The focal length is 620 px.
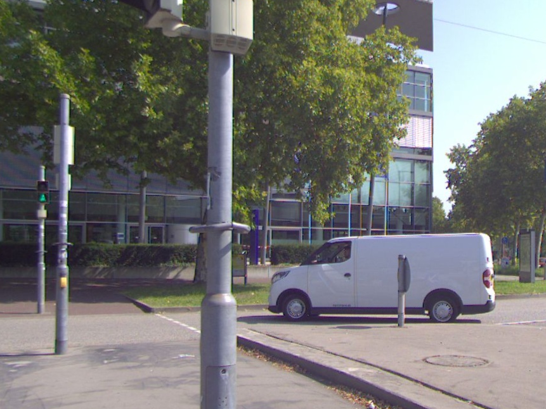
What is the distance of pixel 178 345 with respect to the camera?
30.2 feet

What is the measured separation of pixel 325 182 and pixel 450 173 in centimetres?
4946

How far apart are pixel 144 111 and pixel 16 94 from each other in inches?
267

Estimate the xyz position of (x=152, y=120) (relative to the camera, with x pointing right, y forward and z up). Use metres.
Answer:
(-3.46, 18.86, 2.34)

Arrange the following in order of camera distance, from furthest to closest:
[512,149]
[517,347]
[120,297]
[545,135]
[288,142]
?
[512,149], [545,135], [288,142], [120,297], [517,347]

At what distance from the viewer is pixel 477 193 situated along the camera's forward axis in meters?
53.5

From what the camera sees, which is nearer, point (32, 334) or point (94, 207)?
point (32, 334)

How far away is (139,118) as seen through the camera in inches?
766

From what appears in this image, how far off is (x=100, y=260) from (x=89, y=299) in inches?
503

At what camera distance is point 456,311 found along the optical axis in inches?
498

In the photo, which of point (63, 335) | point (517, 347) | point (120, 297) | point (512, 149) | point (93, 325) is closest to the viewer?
point (517, 347)

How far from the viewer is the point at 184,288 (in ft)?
68.3

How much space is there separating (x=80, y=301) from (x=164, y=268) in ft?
44.0

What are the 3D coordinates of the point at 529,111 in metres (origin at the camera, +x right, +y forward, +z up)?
(20.83, 49.25, 7.27)

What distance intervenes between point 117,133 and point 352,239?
28.6 feet

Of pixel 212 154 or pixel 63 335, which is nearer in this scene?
pixel 212 154

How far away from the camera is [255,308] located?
16299 mm

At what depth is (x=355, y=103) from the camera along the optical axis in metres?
20.5

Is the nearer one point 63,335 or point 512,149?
point 63,335

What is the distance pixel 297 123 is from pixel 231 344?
12793 millimetres

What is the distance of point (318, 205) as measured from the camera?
87.6ft

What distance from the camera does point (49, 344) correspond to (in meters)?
9.46

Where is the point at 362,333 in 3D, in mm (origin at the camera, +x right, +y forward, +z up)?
(1333, 9121, -1854)
